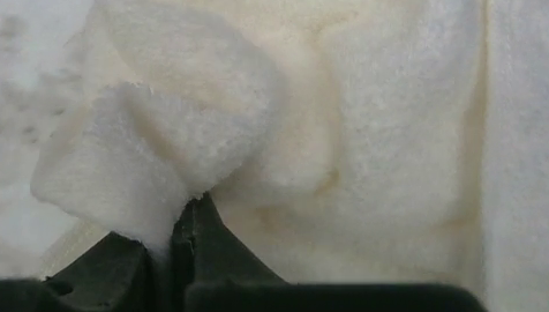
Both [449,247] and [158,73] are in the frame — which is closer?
[158,73]

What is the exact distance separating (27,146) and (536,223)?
0.604ft

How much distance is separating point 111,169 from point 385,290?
3.23 inches

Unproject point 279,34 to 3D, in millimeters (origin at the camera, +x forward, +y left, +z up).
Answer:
(151, -1, 37)

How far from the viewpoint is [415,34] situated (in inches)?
5.75

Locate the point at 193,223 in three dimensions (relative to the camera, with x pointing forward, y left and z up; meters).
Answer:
(0.106, 0.018, -0.014)

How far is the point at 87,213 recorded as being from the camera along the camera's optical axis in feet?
0.332

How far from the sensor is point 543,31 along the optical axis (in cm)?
16.8

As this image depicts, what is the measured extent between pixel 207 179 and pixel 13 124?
11.1 cm

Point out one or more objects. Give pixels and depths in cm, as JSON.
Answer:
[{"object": "crumpled cream towel", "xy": [353, 67], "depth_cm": 14.6}]

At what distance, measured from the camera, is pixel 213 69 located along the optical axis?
13.6 cm

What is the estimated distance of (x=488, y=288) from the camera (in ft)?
0.569

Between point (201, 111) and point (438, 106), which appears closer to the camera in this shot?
point (201, 111)

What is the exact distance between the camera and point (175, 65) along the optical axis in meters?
0.135

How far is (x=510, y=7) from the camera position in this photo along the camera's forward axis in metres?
0.163

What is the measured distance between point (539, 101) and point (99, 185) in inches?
5.34

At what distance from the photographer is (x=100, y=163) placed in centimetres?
10.4
